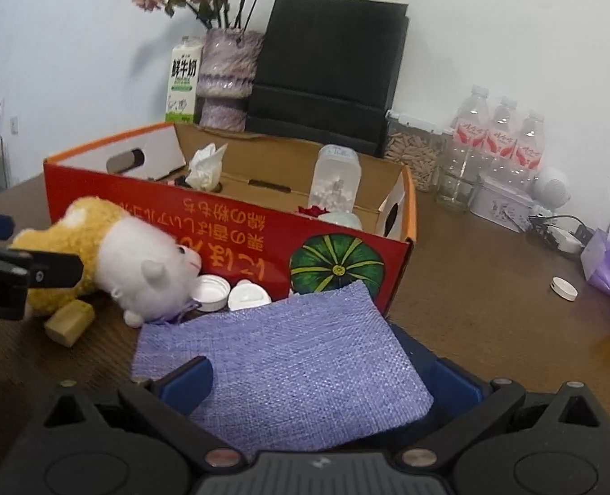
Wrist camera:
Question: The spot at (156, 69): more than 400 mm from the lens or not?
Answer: yes

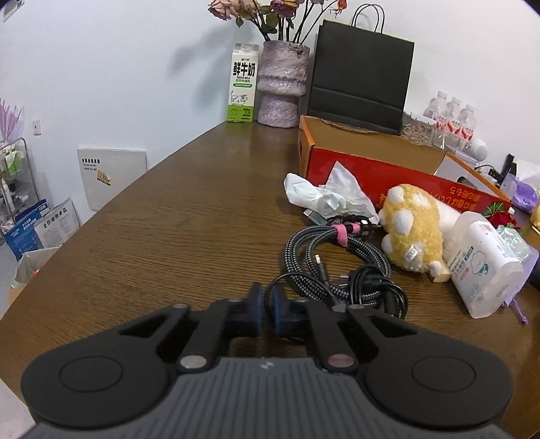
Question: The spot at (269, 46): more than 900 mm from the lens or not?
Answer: no

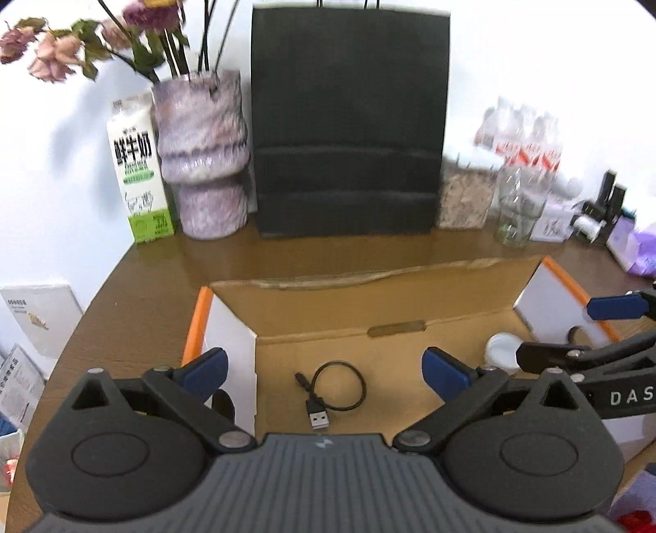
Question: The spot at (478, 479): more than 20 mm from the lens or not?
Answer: yes

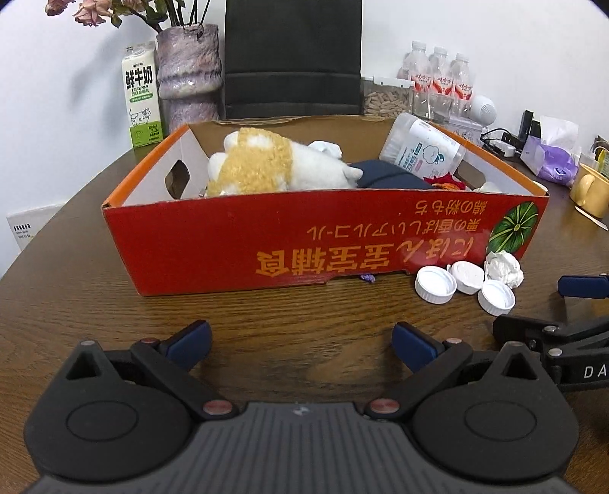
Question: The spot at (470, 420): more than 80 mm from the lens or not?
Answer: no

